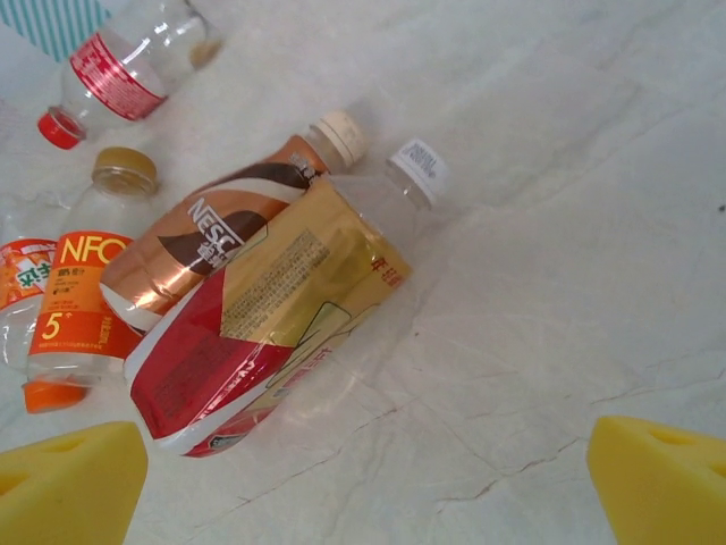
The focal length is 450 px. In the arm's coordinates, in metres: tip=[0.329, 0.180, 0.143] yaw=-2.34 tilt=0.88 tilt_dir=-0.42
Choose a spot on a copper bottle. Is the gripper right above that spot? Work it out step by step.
Copper bottle: at (205, 251)
Spot straight below the gripper: (472, 439)
Error right in the image ≈ -0.117 m
Error up in the image ≈ 0.092 m
Image right, in the arm's axes = (cos(yaw), sin(yaw)) = (cos(-2.34), sin(-2.34)) = (-0.696, -0.718)
Image up, in the arm's axes = (-sin(yaw), cos(yaw)) = (0.718, -0.696)
Move = error right × image right + error up × image up = -0.117 × (-0.696, -0.718) + 0.092 × (0.718, -0.696) = (0.147, 0.020) m
Goal = tip + move = (0.329, 0.180) + (0.147, 0.020) = (0.476, 0.200) m
Length of the move = √(0.147² + 0.020²) = 0.148 m
Lined up (within 0.02 m)? 0.148 ≥ 0.02, so no
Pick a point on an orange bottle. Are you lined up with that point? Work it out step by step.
Orange bottle: at (79, 308)
Spot straight below the gripper: (472, 439)
Error right in the image ≈ -0.203 m
Error up in the image ≈ 0.071 m
Image right, in the arm's axes = (cos(yaw), sin(yaw)) = (cos(-2.34), sin(-2.34)) = (-0.696, -0.718)
Image up, in the arm's axes = (-sin(yaw), cos(yaw)) = (0.718, -0.696)
Move = error right × image right + error up × image up = -0.203 × (-0.696, -0.718) + 0.071 × (0.718, -0.696) = (0.192, 0.096) m
Goal = tip + move = (0.329, 0.180) + (0.192, 0.096) = (0.521, 0.276) m
Length of the move = √(0.192² + 0.096²) = 0.215 m
Lined up (within 0.02 m)? 0.215 ≥ 0.02, so no
